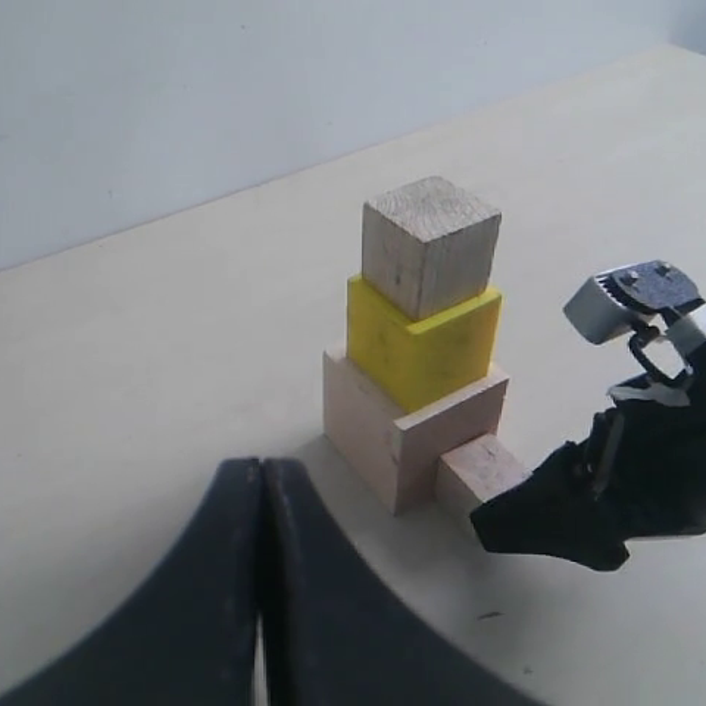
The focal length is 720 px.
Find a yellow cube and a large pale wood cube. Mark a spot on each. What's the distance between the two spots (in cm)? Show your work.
Yellow cube: at (425, 359), depth ~ 35.5 cm
Large pale wood cube: at (428, 231), depth ~ 32.3 cm
Difference in the image plane ~ 5.9 cm
Depth difference = 35.5 - 32.3 = 3.2 cm
Total distance = sqrt(difference in the image plane**2 + depth difference**2) = sqrt(5.9**2 + 3.2**2) = 6.7 cm
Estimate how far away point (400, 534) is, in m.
0.408
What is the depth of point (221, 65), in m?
0.606
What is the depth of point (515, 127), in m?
0.774
